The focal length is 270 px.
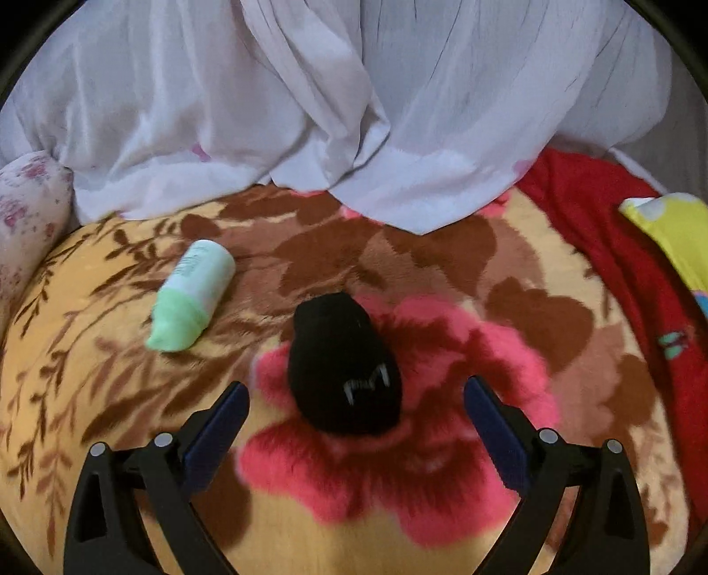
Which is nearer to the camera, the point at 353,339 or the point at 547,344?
the point at 353,339

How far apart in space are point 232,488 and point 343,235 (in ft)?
0.737

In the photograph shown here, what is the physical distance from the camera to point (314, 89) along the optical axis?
18.7 cm

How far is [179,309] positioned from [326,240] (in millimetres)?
144

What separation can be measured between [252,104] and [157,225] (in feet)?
0.651

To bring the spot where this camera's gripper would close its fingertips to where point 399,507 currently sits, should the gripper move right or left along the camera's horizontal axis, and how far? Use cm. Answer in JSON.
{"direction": "right", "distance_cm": 2.2}

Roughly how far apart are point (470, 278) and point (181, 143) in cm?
39.8

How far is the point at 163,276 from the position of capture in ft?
0.762

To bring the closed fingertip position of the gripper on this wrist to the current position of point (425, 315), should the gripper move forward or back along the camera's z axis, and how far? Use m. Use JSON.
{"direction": "forward", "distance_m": 0.062}

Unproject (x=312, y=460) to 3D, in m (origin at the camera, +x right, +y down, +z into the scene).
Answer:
(-0.024, 0.085, 0.134)

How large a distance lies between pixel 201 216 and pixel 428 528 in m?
0.372

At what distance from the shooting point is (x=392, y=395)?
11.5 cm

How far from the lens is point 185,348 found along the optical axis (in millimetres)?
170

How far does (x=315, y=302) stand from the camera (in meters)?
0.161

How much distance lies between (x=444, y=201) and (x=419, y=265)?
7.5 centimetres

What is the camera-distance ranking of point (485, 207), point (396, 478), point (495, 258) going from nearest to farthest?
point (396, 478)
point (495, 258)
point (485, 207)

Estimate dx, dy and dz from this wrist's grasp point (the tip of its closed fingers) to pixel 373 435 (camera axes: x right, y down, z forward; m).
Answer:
(0.009, 0.036, 0.013)

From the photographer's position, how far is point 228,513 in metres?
0.111

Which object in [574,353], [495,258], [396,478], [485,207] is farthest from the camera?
[485,207]

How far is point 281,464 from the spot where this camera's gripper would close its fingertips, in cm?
6.8

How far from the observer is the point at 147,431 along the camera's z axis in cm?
13.4

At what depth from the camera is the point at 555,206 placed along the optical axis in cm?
25.1

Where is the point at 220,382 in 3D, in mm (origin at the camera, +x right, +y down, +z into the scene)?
(-91, 50, 161)

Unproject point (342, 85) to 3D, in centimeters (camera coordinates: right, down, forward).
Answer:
(-1.3, -20.3, 18.7)

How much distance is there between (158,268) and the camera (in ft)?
0.784

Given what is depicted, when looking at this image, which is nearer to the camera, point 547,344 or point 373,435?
point 373,435

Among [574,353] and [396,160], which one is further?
[396,160]
